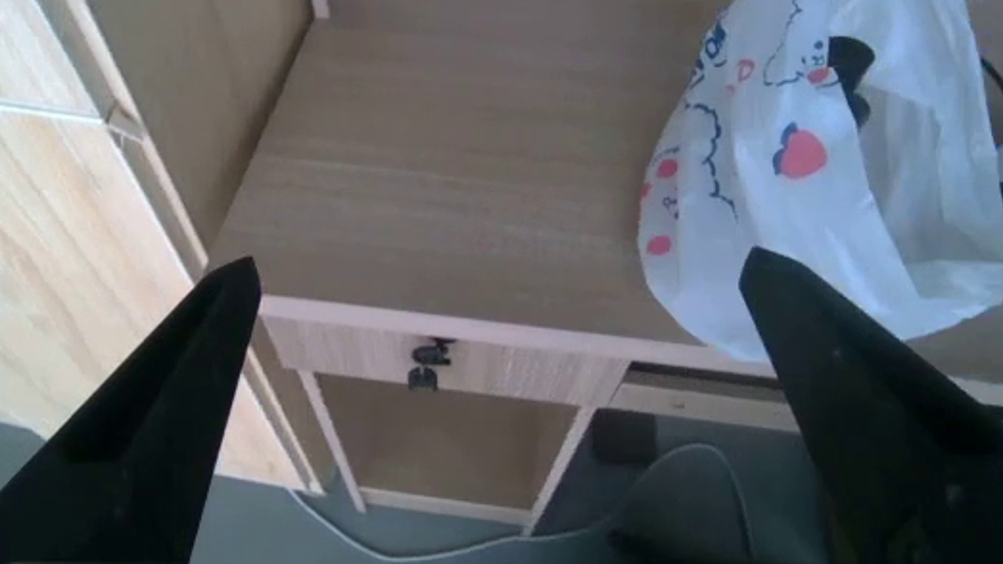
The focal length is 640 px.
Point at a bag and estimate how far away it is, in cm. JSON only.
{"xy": [823, 137], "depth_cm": 34.1}
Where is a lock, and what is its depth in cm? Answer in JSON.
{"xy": [430, 355], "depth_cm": 48.1}
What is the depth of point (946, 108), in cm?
45.7
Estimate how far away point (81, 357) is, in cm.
72.2
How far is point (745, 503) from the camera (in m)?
1.068
